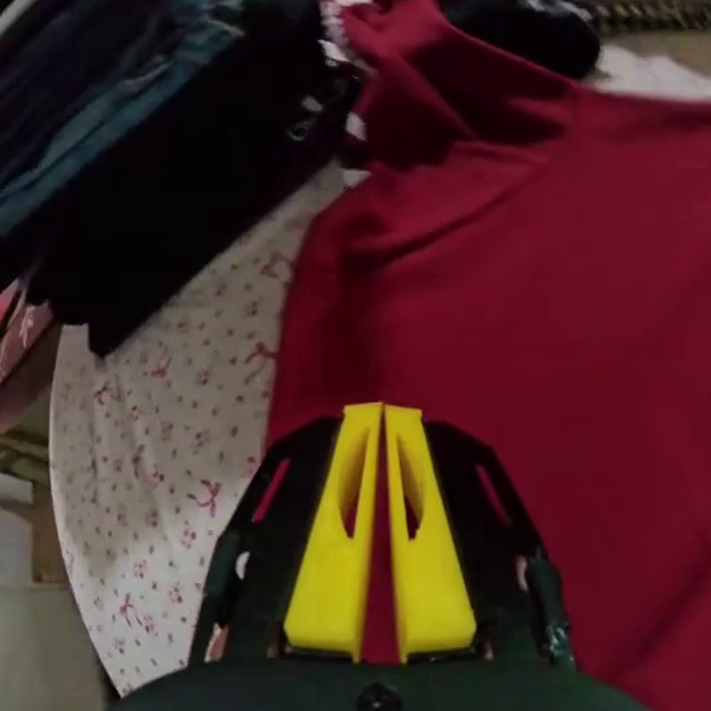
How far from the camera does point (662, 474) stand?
13.3 cm

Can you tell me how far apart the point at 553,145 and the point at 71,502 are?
549 millimetres

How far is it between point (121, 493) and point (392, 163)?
1.173ft

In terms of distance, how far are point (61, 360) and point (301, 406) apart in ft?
1.47

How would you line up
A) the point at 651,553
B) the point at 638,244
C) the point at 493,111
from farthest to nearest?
the point at 493,111, the point at 638,244, the point at 651,553

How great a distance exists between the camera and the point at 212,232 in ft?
1.06

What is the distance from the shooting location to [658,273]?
167 millimetres

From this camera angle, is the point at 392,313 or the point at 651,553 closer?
the point at 651,553

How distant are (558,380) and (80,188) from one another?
359 millimetres

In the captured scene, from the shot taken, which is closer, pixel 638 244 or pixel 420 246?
pixel 638 244

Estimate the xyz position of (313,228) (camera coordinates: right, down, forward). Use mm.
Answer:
(-30, -90, 259)

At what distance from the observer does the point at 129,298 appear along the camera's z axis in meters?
0.33

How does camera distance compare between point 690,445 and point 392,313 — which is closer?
point 690,445

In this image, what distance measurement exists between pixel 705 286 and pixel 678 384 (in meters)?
0.06

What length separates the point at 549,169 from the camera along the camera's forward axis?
21.5 cm

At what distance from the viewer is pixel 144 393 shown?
0.32m

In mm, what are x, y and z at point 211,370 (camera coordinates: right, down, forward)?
(-115, 10, 289)

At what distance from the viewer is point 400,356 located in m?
0.22

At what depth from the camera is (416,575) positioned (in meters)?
0.07

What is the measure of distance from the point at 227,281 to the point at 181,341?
0.07 m

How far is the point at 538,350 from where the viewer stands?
0.18 meters

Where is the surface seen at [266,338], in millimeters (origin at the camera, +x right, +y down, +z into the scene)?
(-65, -13, 275)

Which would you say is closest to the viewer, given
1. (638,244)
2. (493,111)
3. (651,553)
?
(651,553)
